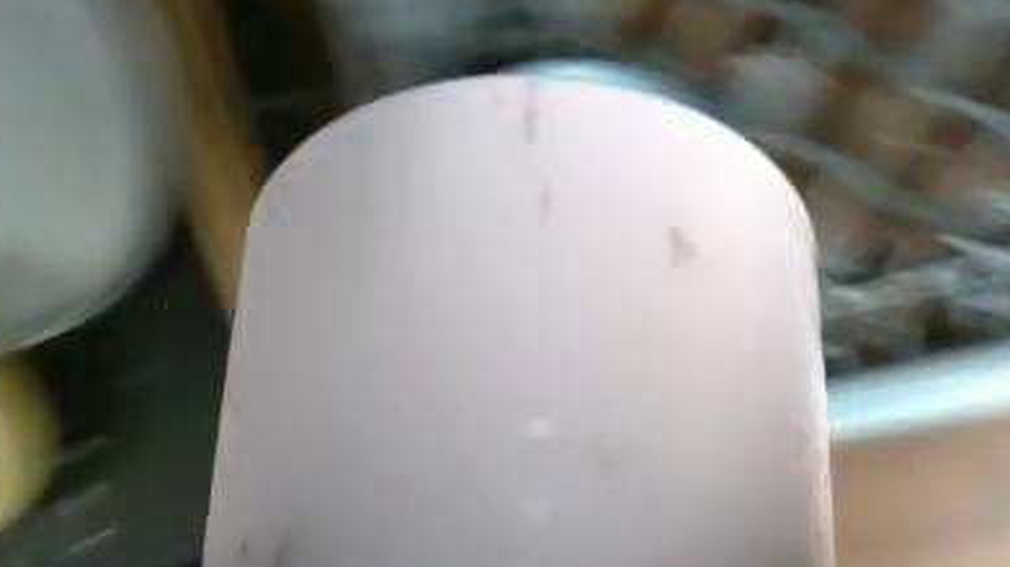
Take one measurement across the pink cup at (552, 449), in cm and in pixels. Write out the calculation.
True size: about 5.5 cm
Edge pixels: (220, 449), (828, 449)
Size in pixels = 828 - 220 = 608 px
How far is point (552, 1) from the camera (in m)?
0.317
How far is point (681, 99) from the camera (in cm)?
31.2
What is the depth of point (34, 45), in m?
0.383
